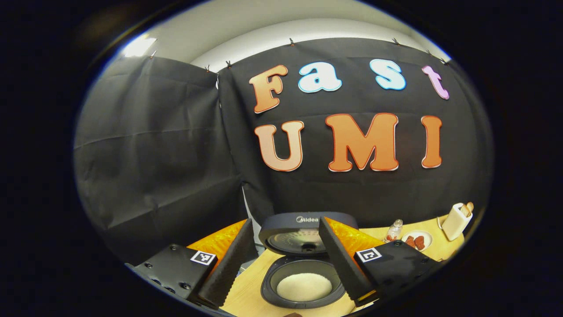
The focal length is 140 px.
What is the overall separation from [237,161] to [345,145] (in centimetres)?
75.4

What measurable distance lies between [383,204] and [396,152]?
0.30 m

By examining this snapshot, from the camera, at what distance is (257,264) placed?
437mm

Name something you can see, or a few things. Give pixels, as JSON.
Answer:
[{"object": "rice cooker", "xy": [304, 264]}, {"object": "inner pot", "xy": [304, 286]}]

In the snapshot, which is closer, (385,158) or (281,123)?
(385,158)

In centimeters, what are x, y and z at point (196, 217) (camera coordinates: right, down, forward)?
(-46.6, 35.7, 60.7)

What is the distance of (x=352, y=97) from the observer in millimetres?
544

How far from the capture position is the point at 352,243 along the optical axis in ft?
0.27

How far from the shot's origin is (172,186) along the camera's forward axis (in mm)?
529

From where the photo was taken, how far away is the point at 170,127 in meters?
0.56

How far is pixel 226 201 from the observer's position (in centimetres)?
85.4

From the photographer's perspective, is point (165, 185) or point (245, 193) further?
point (245, 193)

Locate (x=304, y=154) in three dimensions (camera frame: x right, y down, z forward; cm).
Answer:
(12.1, -3.2, 73.4)

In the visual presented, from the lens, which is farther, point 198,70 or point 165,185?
point 198,70

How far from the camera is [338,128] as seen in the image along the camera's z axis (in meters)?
0.61

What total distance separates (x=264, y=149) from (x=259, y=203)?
1.649 ft

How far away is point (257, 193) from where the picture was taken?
105.1 cm

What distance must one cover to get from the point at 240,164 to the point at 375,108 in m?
0.95
